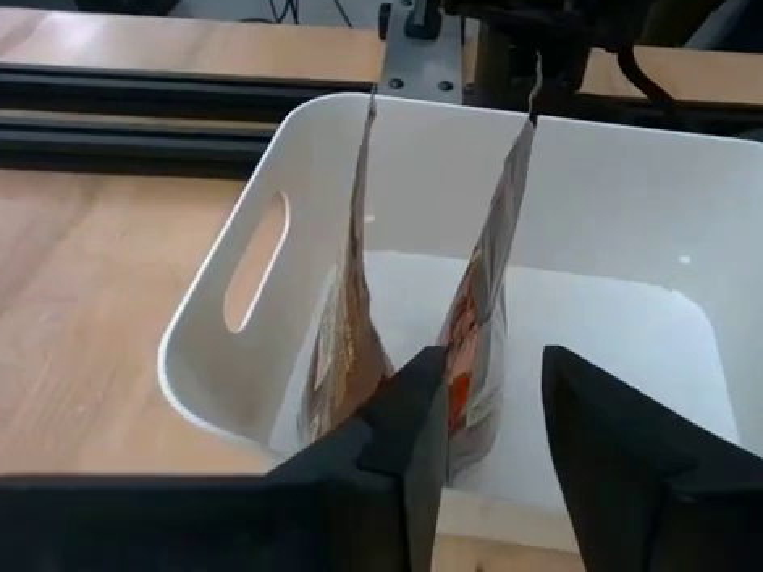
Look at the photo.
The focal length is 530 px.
Ignoring left-right and up-down, how far ahead of the fingers along the tool axis is the white tray at pixel (230,338)?

Around 0.045 metres forward.

Where does the white tray at pixel (230,338) sit laterally compared with the fingertips?

Close to 0.074 metres to the left.

